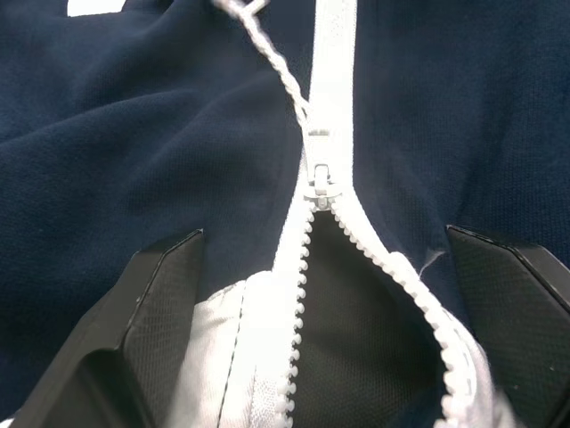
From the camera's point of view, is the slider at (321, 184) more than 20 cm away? No
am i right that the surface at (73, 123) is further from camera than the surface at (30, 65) No
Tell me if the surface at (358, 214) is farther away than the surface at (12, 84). No
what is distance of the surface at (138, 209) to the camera ~9.9 cm
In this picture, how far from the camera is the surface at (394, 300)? ~8.7 cm
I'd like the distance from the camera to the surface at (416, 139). ~10.7 cm
